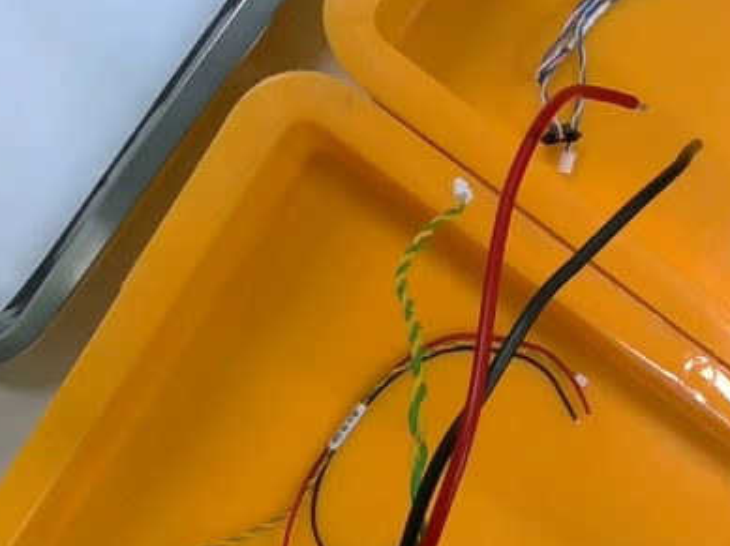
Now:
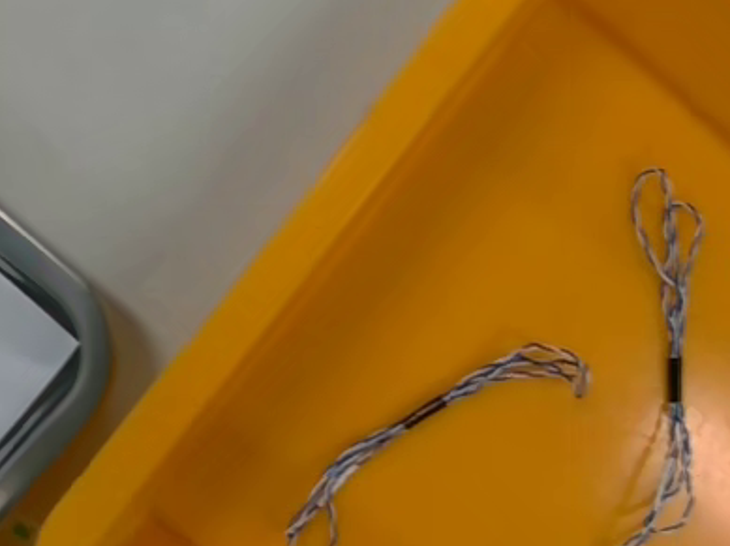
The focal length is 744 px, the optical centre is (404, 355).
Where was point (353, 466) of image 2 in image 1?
[605, 3]
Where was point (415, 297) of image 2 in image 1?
out of view
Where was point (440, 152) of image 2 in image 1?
out of view
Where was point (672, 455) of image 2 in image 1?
out of view
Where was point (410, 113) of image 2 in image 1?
out of view
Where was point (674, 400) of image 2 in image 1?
out of view
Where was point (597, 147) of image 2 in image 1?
out of view
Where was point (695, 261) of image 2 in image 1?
out of view
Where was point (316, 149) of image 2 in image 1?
out of view
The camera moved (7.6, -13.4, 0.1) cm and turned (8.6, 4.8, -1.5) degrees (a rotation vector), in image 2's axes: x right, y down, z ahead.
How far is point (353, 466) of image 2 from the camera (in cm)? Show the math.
In image 1: (605, 3)
Lens distortion: small
Corrected for the turn = (605, 3) rotated by (-8.6, -4.8, 1.5) degrees = (537, 141)
Shift in y = 141 - 466 = -325 px
Pixels from centre = 141 - 355 = -214 px
Depth = (focal length * move down - pixels from centre * move ahead) / shift = (744 * (-13.4) - (-214) * 0.1) / (-325) = (-9969.6 - (-21.4)) / (-325) = -9948.2 / (-325) = 30.6 cm
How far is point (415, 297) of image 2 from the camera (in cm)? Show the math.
In image 1: out of view, so can't triangulate
Depth: about 30.0 cm
